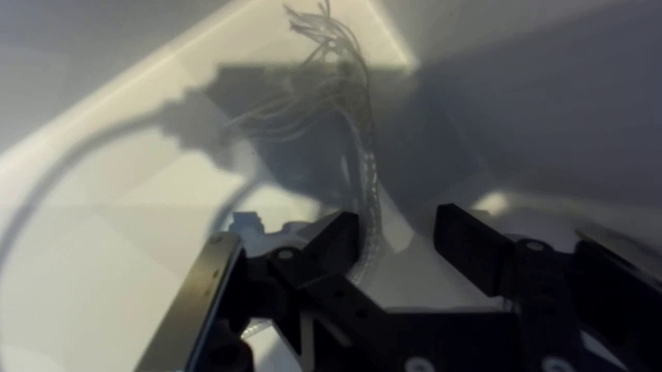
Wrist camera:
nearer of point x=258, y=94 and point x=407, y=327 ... point x=407, y=327
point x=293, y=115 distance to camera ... 16.3 centimeters
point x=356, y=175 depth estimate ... 16.9 centimeters
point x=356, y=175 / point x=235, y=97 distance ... 6.2 centimeters
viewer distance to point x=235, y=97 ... 16.0 centimeters
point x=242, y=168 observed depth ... 16.3 centimeters
